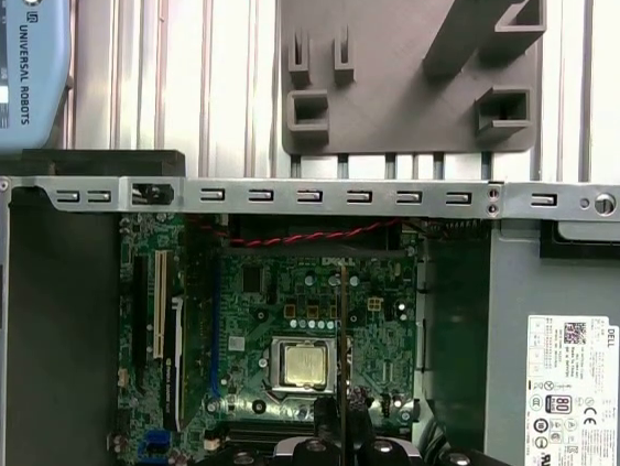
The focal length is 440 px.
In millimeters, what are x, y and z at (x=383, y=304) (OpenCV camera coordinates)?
(59, 57, 348)

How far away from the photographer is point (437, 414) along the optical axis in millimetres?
303

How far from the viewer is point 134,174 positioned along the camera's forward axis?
215mm

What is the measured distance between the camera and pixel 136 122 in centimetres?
37.4

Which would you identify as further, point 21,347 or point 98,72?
point 98,72

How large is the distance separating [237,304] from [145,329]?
0.08 m

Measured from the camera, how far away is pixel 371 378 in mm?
348

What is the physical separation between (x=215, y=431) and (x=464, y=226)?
0.25 m

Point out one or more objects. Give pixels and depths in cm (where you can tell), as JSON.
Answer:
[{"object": "ram", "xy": [341, 335]}, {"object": "power supply", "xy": [573, 346], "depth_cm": 20.3}]

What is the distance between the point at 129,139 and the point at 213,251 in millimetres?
128

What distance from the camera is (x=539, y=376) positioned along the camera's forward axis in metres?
0.20

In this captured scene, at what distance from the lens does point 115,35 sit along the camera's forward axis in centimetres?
37.6

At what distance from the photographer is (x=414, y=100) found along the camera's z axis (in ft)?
1.17

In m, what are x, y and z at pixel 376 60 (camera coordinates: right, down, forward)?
(0.054, -0.141, 0.358)

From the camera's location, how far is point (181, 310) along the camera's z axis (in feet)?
0.94

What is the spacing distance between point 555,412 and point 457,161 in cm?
21.3

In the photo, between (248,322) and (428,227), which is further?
(248,322)
